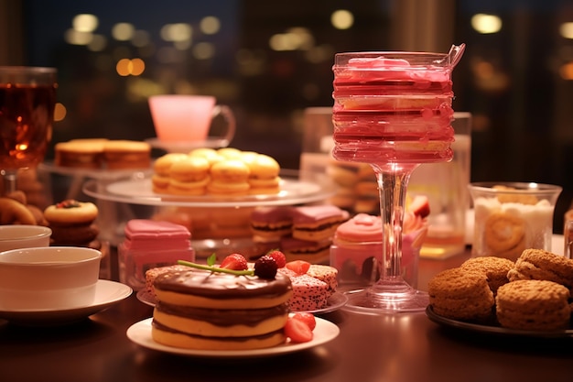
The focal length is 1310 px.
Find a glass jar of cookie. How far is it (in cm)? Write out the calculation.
Pixel: (513, 217)
Opposite edges: (474, 230), (560, 192)
Size in the image = sqrt((560 - 474)**2 + (230 - 192)**2) = 94 px
Real size ~ 8.2 cm
Depth = focal length * real size / size in the image = 1310 * 8.2 / 94 = 114.3 cm
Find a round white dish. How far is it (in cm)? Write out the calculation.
Pixel: (151, 198)
Opposite edges: (83, 191), (332, 192)
Size in the image = sqrt((332 - 83)**2 + (192 - 191)**2) = 249 px
Real size ~ 23.8 cm
Depth = focal length * real size / size in the image = 1310 * 23.8 / 249 = 125.2 cm
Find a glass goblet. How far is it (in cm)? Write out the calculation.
Pixel: (393, 145)
Opposite edges: (385, 311), (396, 53)
Size in the image = sqrt((396 - 385)**2 + (311 - 53)**2) = 258 px
Real size ~ 20.0 cm
Depth = focal length * real size / size in the image = 1310 * 20.0 / 258 = 101.6 cm
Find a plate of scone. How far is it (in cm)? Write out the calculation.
Pixel: (216, 180)
Opposite edges: (84, 188), (326, 179)
Size in the image = sqrt((326 - 84)**2 + (188 - 179)**2) = 242 px
Real size ~ 23.3 cm
Depth = focal length * real size / size in the image = 1310 * 23.3 / 242 = 126.1 cm
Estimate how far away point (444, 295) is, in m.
0.953
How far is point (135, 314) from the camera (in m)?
1.008
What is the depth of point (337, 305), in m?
0.999
